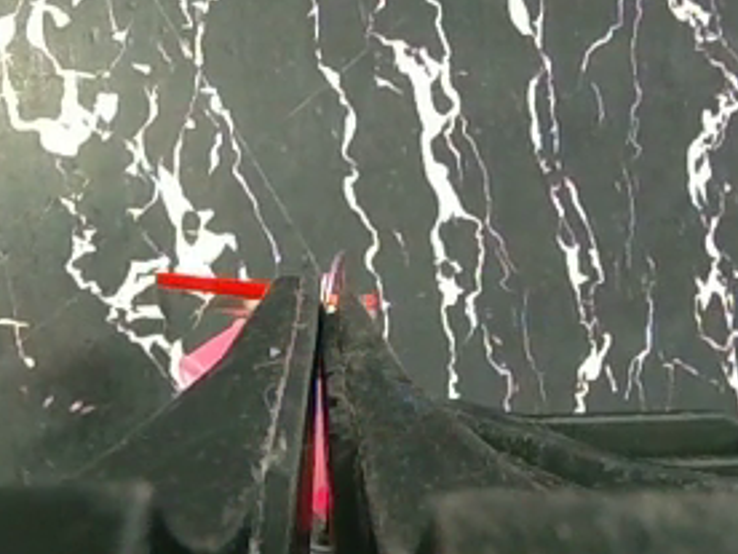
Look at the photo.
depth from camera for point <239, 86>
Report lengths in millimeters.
304 mm.
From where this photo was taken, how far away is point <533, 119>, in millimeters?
385 mm.
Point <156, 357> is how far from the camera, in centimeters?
28.9 cm.
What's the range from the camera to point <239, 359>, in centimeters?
11.1 cm.
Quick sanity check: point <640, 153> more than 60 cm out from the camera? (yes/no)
No.
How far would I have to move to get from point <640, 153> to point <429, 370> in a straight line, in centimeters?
14.1 cm.
